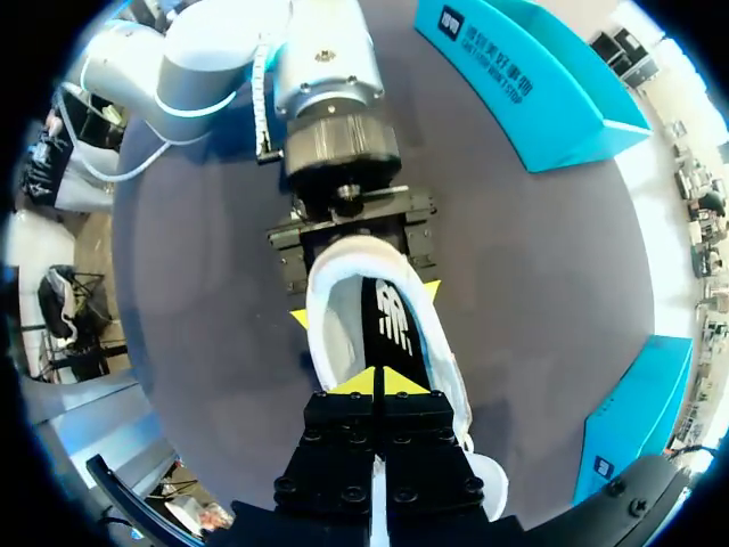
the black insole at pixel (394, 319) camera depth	18cm.
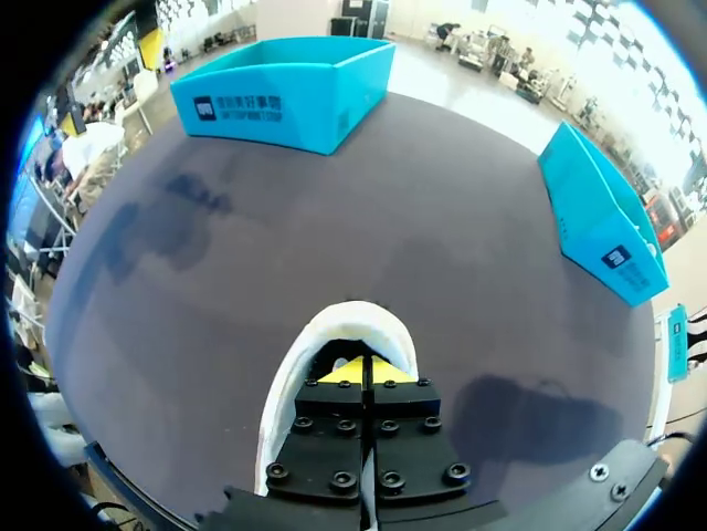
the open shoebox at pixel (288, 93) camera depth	22cm.
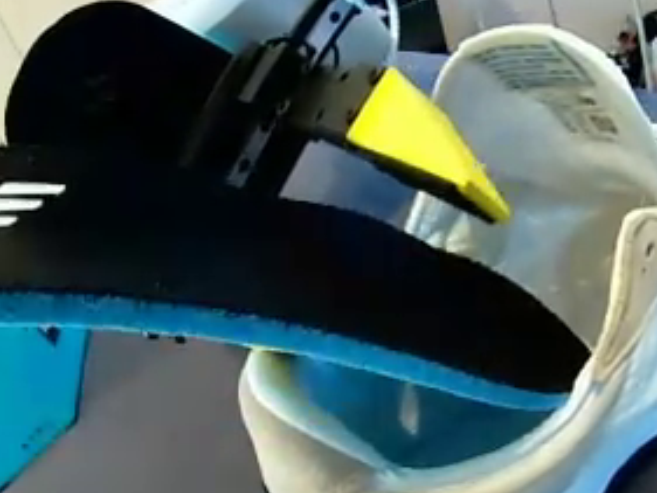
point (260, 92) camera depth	15cm.
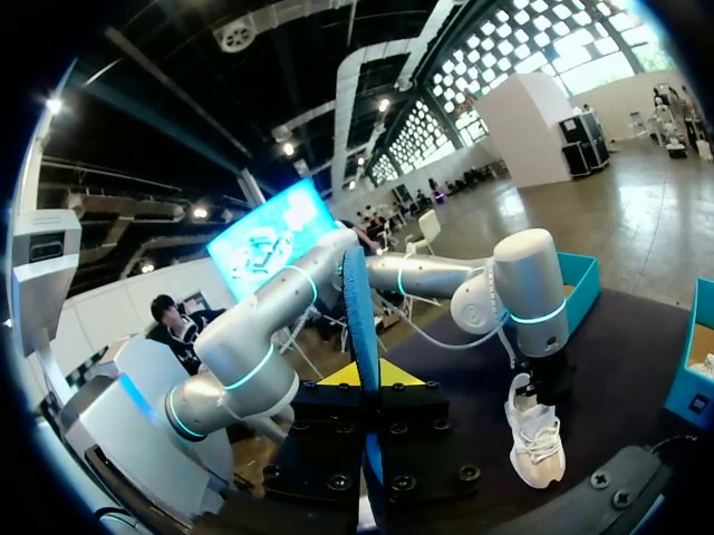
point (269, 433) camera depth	132cm.
